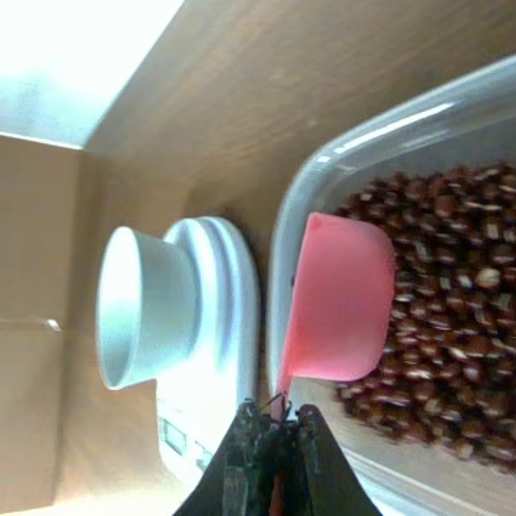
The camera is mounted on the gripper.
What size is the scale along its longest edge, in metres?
I'd put the scale at 0.219 m.
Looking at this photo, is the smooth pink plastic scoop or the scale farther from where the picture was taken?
The farther one is the scale.
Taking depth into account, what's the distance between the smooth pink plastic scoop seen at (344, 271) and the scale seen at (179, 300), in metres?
Estimated: 0.221 m.
